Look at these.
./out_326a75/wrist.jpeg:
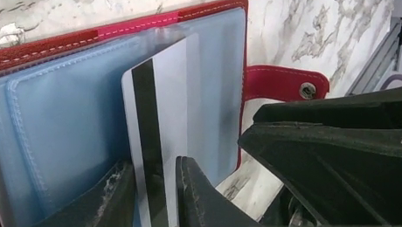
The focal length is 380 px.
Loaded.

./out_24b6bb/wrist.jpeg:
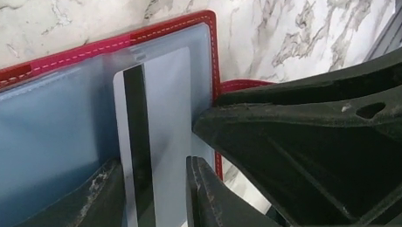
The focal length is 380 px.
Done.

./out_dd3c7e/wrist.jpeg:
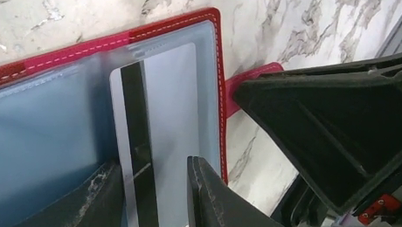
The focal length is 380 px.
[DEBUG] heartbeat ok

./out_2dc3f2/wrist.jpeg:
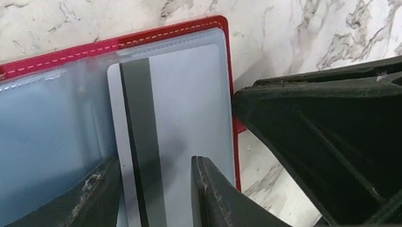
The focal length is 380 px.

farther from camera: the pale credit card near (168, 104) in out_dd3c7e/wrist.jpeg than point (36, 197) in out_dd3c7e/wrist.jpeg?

Yes

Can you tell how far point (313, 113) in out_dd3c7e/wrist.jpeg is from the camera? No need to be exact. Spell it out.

Eighteen centimetres

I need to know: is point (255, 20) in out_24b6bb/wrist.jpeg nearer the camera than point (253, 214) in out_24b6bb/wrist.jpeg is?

No

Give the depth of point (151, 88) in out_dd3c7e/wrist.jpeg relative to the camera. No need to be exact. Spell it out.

Fifteen centimetres

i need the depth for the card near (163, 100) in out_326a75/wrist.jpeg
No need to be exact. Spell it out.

Fifteen centimetres

